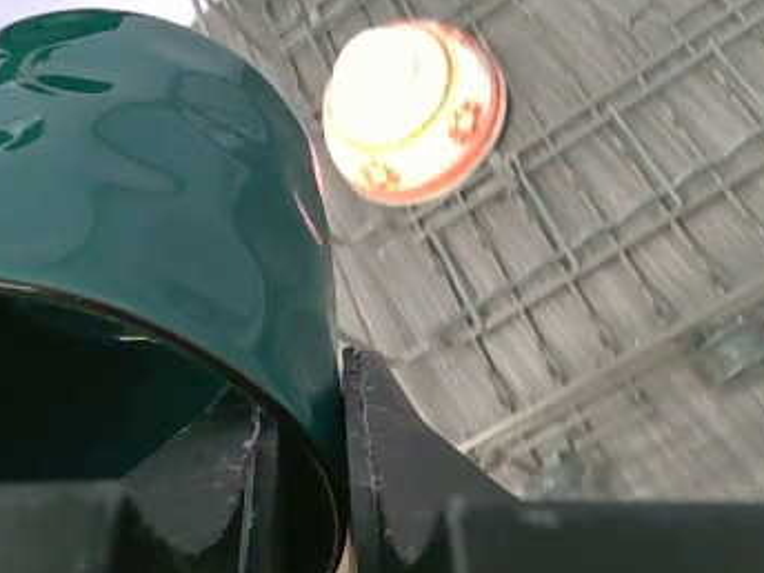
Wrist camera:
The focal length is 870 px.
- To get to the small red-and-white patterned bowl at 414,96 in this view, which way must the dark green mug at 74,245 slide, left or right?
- Right.
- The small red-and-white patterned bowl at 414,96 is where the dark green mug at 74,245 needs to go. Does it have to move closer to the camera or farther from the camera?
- Farther.
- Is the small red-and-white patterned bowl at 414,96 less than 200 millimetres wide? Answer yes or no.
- Yes.
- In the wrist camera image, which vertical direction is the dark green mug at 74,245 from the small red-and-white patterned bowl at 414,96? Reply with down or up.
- Down.
